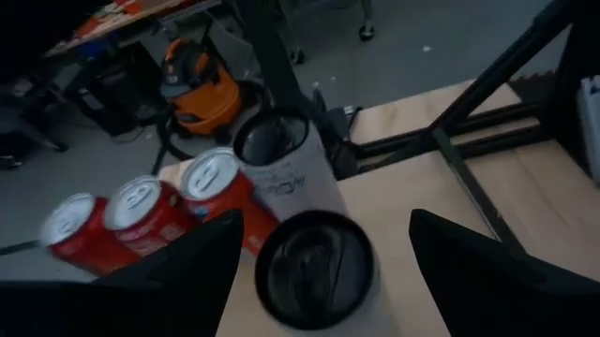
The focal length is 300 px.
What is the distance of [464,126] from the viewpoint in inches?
19.99

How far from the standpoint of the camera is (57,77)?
3.278m

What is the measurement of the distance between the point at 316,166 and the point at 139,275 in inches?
5.82

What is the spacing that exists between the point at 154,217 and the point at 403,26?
266.1 cm

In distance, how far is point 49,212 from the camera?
2.307 metres

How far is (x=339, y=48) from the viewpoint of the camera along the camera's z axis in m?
2.529

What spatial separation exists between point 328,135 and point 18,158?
3803 millimetres

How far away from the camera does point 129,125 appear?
8.787 feet

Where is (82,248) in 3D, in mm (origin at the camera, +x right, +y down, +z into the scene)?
(-192, 68, 263)

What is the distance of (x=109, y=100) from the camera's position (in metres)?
2.507

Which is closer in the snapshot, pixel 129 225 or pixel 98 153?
pixel 129 225

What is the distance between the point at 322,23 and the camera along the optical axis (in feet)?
9.509

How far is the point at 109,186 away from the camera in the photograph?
2.259 m

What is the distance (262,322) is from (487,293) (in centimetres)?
25.2

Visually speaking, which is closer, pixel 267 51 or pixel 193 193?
pixel 193 193

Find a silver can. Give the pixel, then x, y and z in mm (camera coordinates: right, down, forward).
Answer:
(281, 164), at (-12, -4, 184)

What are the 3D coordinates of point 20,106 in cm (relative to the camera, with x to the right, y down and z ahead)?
(-262.1, -60.6, 279.8)

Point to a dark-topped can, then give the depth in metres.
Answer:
[314, 272], 0.138 metres
